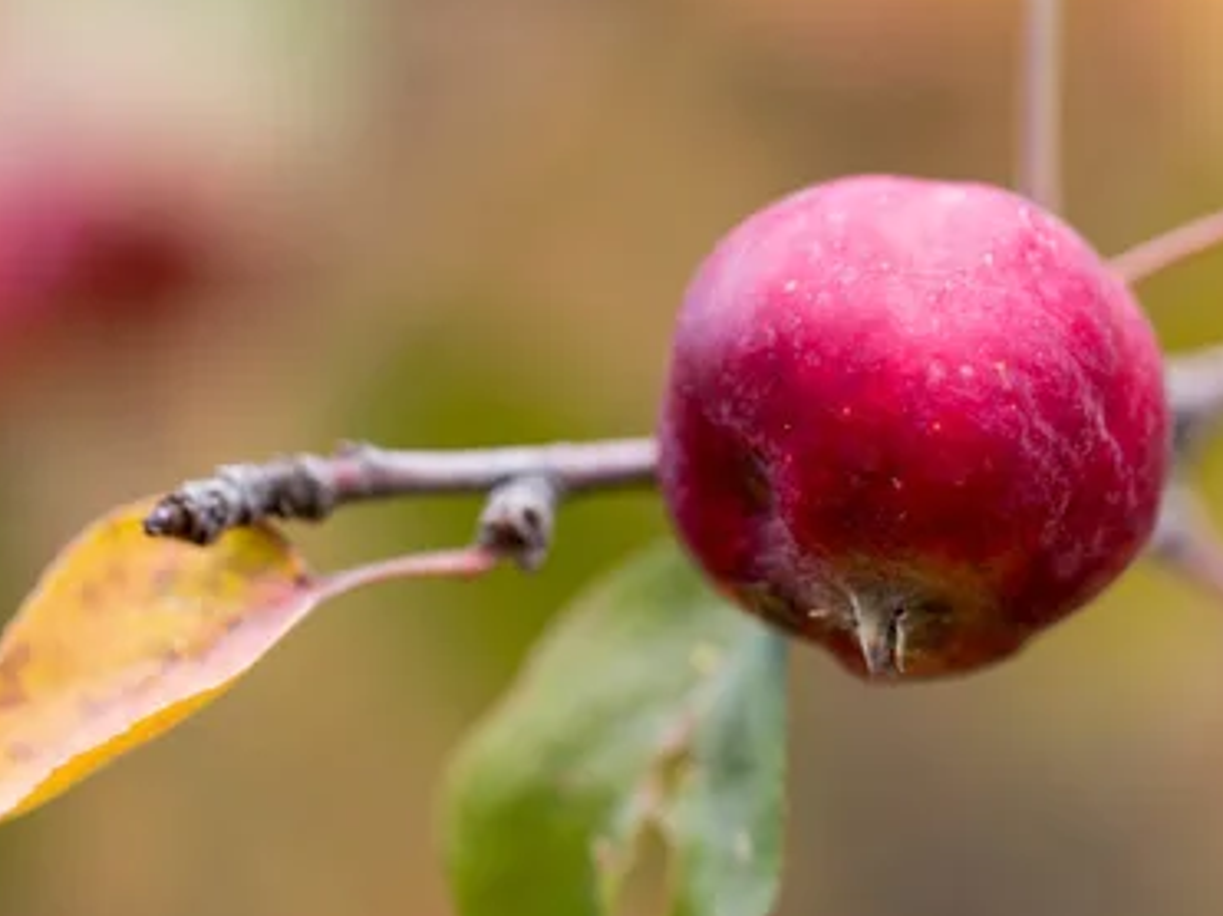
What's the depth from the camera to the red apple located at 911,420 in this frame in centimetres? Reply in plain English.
Roughly 27.4 cm.
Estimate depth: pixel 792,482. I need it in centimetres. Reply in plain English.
That's 27.7 cm.
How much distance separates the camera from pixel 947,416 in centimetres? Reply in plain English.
27.4 cm or so.
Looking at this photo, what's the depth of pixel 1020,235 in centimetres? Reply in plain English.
Estimated at 28.6 cm.
